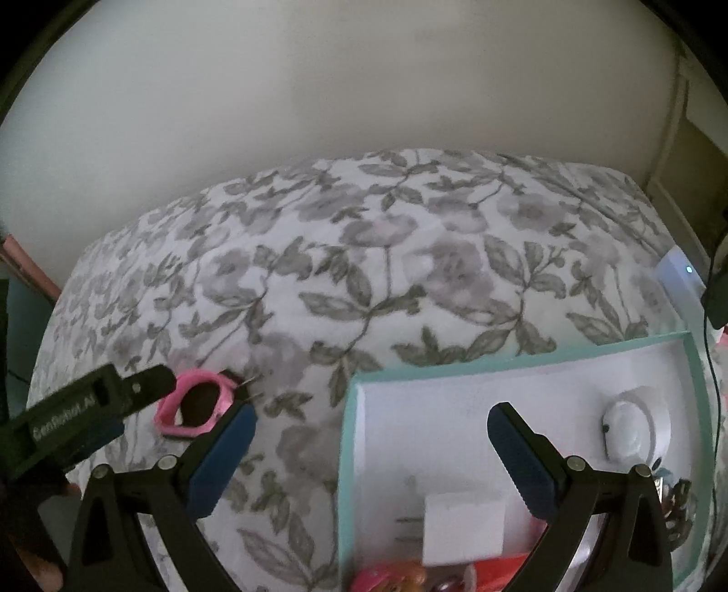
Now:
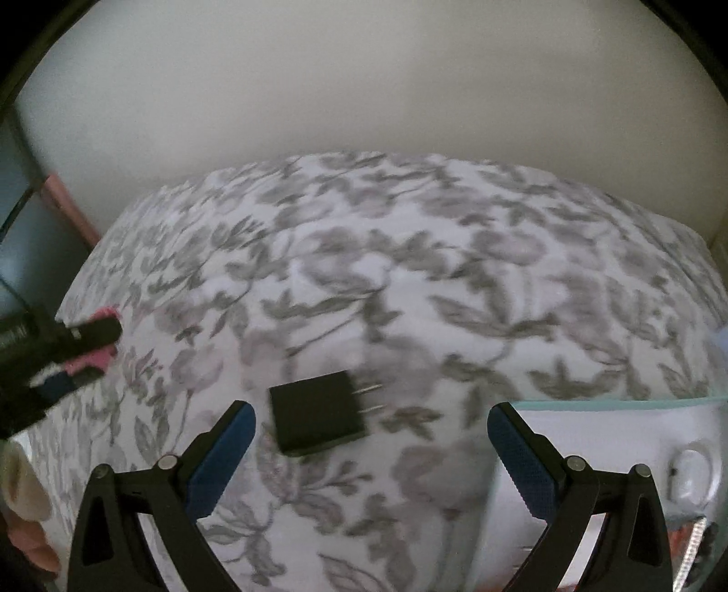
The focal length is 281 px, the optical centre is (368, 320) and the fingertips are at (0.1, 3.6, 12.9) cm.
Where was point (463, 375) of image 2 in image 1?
[328, 358]
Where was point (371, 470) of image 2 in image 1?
[261, 451]
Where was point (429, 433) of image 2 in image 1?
[303, 413]
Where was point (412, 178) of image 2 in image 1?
[297, 188]
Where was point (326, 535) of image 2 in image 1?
[239, 512]
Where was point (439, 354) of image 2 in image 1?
[306, 343]
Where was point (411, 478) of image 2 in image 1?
[293, 455]
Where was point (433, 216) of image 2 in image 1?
[309, 220]
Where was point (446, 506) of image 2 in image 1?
[324, 478]
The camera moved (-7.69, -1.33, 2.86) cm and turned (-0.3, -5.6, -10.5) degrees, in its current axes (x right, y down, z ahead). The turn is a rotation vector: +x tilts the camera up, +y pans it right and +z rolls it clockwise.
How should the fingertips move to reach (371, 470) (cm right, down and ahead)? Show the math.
Same point in image 1: (261, 451)
Lens distortion: too large to triangulate
Estimated depth ≈ 15.5 cm
Right of the camera ≈ 0.1 cm
Down from the camera ≈ 9.1 cm
Offset = (right, down, depth) - fingertips = (0.1, 9.1, 15.5) - (0.1, 3.6, 12.9) = (0.0, 5.5, 2.6) cm
If I closed now, would that point be between the fingertips? no
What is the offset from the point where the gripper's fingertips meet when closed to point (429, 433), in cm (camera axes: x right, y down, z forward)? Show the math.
Same point in image 1: (303, 413)
Lens distortion: too large to triangulate
Estimated depth ≈ 16.1 cm
Right of the camera ≈ 3.8 cm
Down from the camera ≈ 6.9 cm
Offset = (right, down, depth) - fingertips = (3.8, 6.9, 16.1) - (0.1, 3.6, 12.9) = (3.7, 3.3, 3.2) cm
If I closed now, would that point be between the fingertips? no
